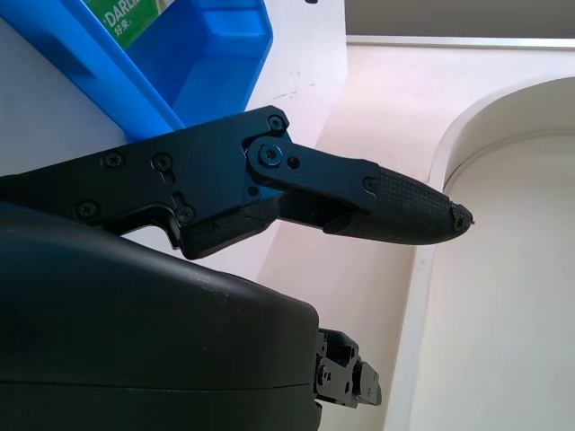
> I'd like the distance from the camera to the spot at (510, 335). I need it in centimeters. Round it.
77 cm
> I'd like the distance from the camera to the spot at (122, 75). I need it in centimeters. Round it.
21 cm
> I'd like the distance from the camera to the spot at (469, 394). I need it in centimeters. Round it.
75 cm
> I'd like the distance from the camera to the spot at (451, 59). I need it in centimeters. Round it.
114 cm
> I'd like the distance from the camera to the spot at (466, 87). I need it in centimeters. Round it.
109 cm
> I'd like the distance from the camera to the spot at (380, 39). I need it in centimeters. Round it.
126 cm
